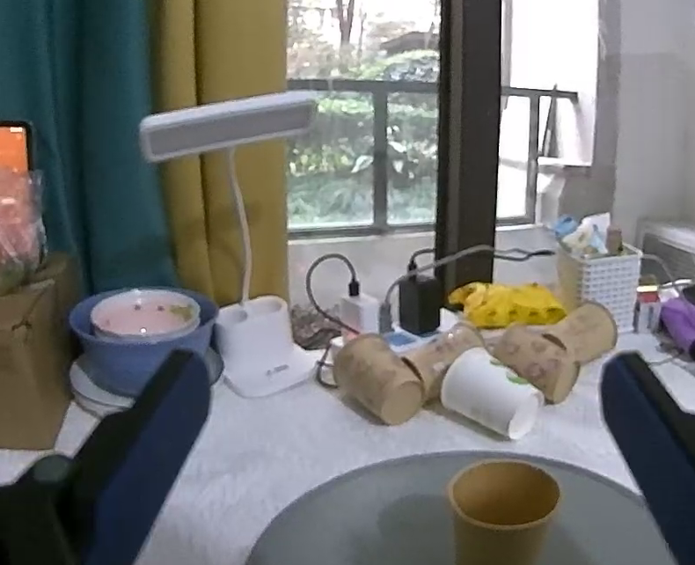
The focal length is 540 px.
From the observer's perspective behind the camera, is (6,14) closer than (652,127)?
Yes

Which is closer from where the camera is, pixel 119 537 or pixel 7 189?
pixel 119 537

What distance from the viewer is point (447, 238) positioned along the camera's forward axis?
789mm

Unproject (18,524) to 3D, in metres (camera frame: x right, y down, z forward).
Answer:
(-0.051, 0.039, 0.066)

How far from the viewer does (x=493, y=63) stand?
2.273 feet

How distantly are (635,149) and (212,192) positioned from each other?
878mm

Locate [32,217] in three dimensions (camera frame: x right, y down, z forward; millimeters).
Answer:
(-351, -60, 521)

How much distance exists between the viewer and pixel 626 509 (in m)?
0.367

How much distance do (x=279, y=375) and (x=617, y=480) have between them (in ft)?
1.225

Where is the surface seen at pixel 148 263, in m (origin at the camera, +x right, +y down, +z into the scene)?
(-0.236, -0.018, 0.606)

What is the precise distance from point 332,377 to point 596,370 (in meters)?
0.316

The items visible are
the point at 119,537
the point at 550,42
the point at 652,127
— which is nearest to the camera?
the point at 119,537

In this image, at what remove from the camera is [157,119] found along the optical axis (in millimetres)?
401

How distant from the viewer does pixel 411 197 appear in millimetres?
859

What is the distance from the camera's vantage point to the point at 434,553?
1.162ft

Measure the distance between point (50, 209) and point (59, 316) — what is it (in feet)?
0.490

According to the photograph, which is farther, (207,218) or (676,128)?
(676,128)

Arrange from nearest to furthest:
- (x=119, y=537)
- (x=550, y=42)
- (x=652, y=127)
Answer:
1. (x=119, y=537)
2. (x=550, y=42)
3. (x=652, y=127)

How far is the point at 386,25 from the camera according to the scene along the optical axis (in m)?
0.735

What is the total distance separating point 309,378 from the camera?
2.044 ft

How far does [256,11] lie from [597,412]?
1.835ft

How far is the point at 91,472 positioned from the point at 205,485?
0.385 m

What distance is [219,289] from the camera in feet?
2.069
